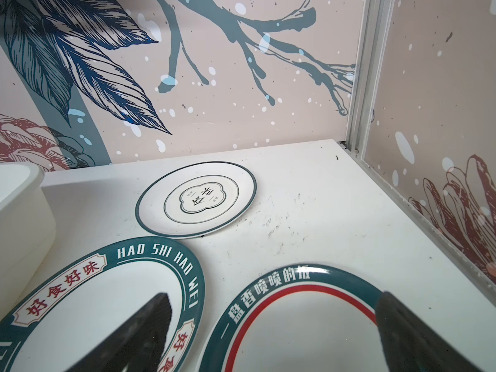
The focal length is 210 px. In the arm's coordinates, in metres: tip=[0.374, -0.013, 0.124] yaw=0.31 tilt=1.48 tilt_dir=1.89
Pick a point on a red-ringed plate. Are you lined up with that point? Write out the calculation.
Red-ringed plate: at (302, 325)
Spot straight below the gripper: below the image
Gap right in the image ≈ 0.023 m
Gap up in the image ≈ 0.043 m
Image right, in the arm's axes = (cos(yaw), sin(yaw)) = (cos(0.31), sin(0.31)) = (0.952, 0.305)
Image up, in the arm's axes = (-sin(yaw), cos(yaw)) = (-0.305, 0.952)
Move = gap right · image right + gap up · image up = 0.023 · (0.952, 0.305) + 0.043 · (-0.305, 0.952) = (0.009, 0.048) m
Target = tip + move = (0.374, -0.013) + (0.009, 0.048) = (0.383, 0.035) m
Length of the move = √(0.009² + 0.048²) = 0.049 m
Lined up (within 0.02 m)? 0.049 ≥ 0.02, so no
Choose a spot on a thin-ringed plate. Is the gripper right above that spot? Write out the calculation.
Thin-ringed plate: at (196, 197)
Spot straight below the gripper: below the image
Gap right in the image ≈ -0.130 m
Gap up in the image ≈ 0.230 m
Image right, in the arm's axes = (cos(yaw), sin(yaw)) = (cos(0.31), sin(0.31)) = (0.952, 0.305)
Image up, in the arm's axes = (-sin(yaw), cos(yaw)) = (-0.305, 0.952)
Move = gap right · image right + gap up · image up = -0.130 · (0.952, 0.305) + 0.230 · (-0.305, 0.952) = (-0.194, 0.179) m
Target = tip + move = (0.374, -0.013) + (-0.194, 0.179) = (0.180, 0.166) m
Length of the move = √((-0.194)² + 0.179²) = 0.264 m
Lined up (within 0.02 m)? 0.264 ≥ 0.02, so no
